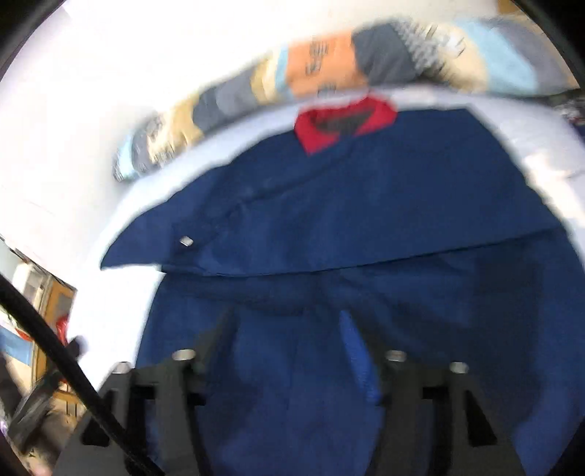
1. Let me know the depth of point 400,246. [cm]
19.2 cm.
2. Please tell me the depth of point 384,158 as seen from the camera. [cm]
25.0 cm.
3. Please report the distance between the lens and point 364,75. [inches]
13.0 in.
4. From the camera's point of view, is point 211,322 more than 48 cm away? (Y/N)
N.
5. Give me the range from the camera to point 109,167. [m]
0.780 m.
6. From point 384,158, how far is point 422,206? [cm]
9.0 cm.
